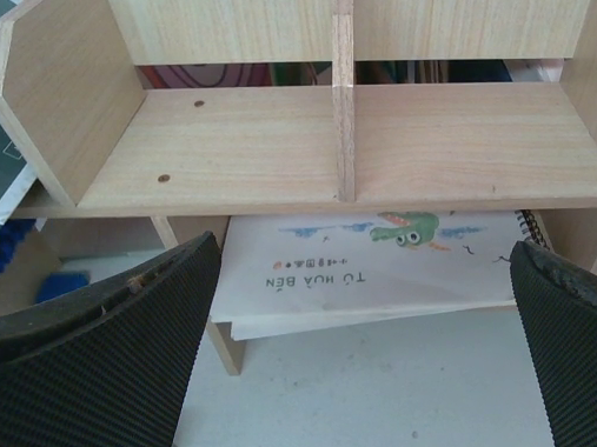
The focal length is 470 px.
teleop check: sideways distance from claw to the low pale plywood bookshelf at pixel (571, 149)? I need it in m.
right: 0.149
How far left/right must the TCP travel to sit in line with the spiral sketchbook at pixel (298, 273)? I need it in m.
left: 0.061
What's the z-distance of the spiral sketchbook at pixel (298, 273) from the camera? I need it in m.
0.405
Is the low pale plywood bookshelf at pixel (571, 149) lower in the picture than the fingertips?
no
